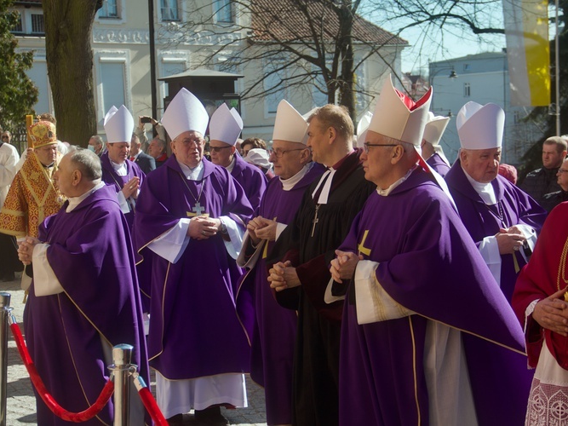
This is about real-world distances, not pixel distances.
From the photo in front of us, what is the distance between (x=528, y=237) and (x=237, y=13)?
25279 mm

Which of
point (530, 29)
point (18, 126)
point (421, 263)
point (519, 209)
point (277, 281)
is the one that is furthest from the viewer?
point (18, 126)

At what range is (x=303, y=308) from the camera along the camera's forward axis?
511 cm

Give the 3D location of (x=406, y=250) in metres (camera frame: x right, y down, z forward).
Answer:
(0.56, 0.17, 3.93)

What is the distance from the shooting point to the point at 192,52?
3924 centimetres

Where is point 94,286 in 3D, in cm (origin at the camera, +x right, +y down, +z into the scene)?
(-113, 44, 517)

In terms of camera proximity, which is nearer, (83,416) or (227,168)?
(83,416)

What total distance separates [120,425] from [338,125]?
7.30 ft

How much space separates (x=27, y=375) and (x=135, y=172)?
8.45 feet

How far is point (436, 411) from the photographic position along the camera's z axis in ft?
12.8

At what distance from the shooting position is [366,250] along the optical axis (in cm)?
417

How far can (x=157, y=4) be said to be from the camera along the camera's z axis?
37440mm

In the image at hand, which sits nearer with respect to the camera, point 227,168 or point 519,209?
point 519,209

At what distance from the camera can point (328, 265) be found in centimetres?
467

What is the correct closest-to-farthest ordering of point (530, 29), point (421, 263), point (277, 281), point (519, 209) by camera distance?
1. point (421, 263)
2. point (277, 281)
3. point (519, 209)
4. point (530, 29)

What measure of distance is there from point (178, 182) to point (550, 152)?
3.63 m

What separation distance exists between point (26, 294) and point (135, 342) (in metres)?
2.10

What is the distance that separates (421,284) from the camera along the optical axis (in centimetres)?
377

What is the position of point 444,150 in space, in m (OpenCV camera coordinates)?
(8.26, -3.21, 44.47)

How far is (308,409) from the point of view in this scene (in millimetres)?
5021

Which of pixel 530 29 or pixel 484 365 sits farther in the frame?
pixel 530 29

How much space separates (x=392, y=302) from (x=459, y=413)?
600mm

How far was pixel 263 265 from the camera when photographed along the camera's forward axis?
6.08 meters
